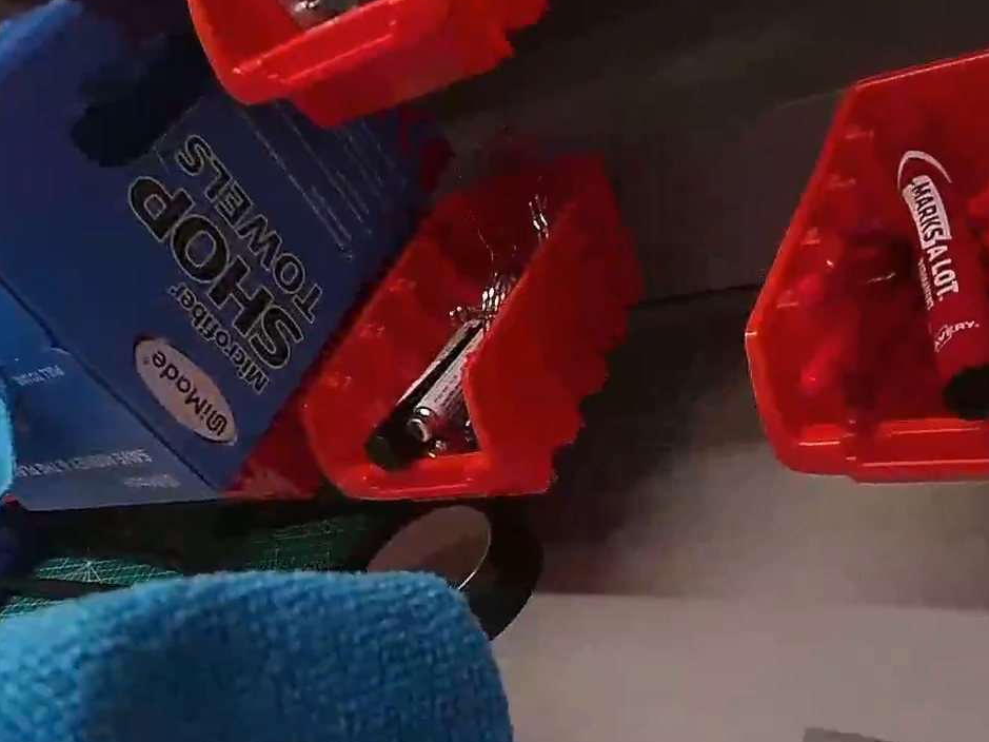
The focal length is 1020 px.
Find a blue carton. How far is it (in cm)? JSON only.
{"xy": [193, 236], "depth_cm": 41.2}
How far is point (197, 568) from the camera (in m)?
0.712
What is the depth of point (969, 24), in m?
0.367
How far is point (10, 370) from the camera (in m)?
0.409
